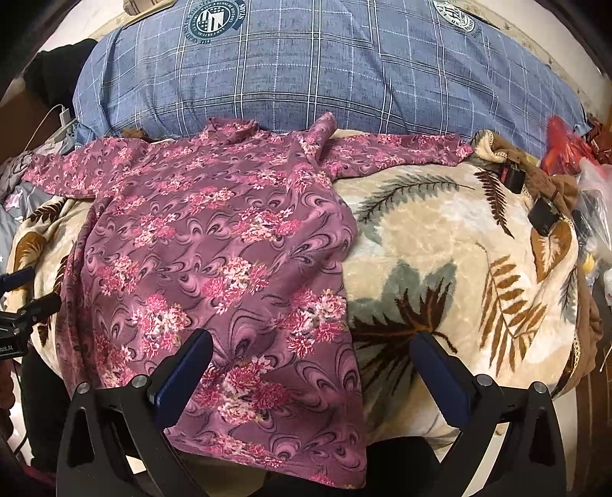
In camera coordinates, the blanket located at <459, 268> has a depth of 19.9 centimetres.
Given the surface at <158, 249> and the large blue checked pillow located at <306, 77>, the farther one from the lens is the large blue checked pillow located at <306, 77>.
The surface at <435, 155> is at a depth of 38.9 centimetres.
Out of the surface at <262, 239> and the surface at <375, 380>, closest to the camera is the surface at <375, 380>.
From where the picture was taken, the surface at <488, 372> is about 15.8 centimetres away.
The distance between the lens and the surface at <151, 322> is 15.9 centimetres.
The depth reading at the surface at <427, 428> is 14.3 centimetres.
